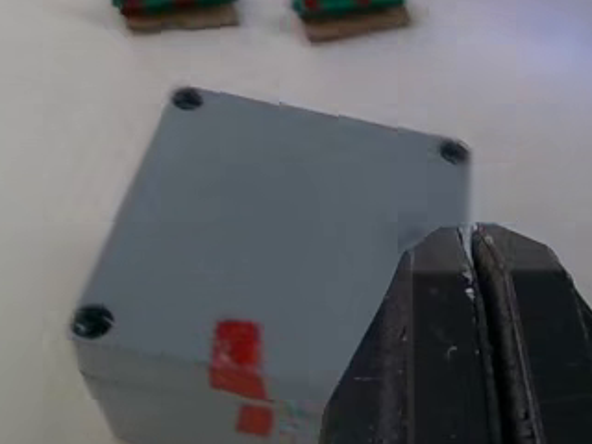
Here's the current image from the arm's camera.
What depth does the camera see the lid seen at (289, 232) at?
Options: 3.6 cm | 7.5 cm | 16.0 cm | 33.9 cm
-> 16.0 cm
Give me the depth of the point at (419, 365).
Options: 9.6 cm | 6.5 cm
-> 6.5 cm
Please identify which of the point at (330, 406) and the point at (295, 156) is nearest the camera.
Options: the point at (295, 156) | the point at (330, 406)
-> the point at (330, 406)
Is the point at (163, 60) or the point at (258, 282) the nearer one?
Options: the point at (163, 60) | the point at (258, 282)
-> the point at (258, 282)
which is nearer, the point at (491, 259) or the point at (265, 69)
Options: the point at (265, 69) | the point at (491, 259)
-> the point at (491, 259)
